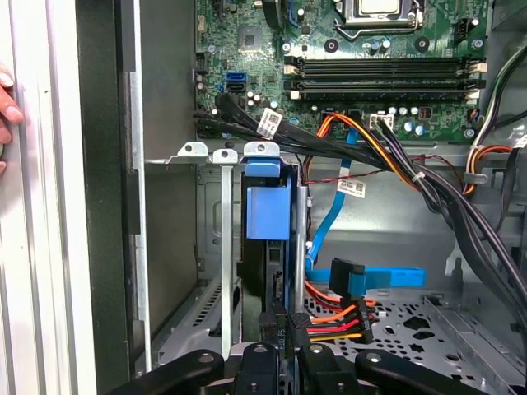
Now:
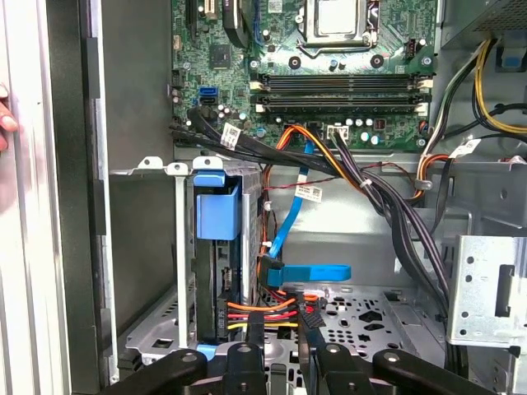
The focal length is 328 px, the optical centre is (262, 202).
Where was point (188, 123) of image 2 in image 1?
[214, 111]
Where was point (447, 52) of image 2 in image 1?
[498, 34]
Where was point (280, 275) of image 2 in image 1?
[364, 281]
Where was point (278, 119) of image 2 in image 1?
[314, 107]
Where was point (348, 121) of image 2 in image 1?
[391, 109]
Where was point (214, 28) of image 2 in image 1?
[242, 8]
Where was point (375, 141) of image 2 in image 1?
[419, 132]
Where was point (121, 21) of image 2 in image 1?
out of view
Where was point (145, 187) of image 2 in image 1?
[170, 181]
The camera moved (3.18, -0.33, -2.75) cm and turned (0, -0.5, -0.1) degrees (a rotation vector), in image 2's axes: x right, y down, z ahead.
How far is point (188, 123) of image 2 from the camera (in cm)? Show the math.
Match in image 1: (214, 111)
Lens distortion: small
With the camera's turn undone = (214, 111) rotated by (0, 0.5, 0.1) degrees = (217, 111)
Disparity in x = 217 - 188 = 29 px
Pixels from centre = 217 - 262 = -45 px
Depth = (focal length * move right - pixels from centre * move ahead) / disparity = (328 * 3.18 - (-45) * (-2.75)) / 29 = (1043.04 - 123.75) / 29 = 919.29 / 29 = 31.7 cm
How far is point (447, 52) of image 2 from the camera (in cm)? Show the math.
Match in image 1: (498, 34)
Lens distortion: small
With the camera's turn undone = (498, 34) rotated by (0, 0.5, 0.1) degrees = (503, 33)
Disparity in x = 503 - 447 = 56 px
Pixels from centre = 503 - 262 = 241 px
Depth = (focal length * move right - pixels from centre * move ahead) / disparity = (328 * 3.18 - 241 * (-2.75)) / 56 = (1043.04 - (-662.75)) / 56 = 1705.79 / 56 = 30.5 cm
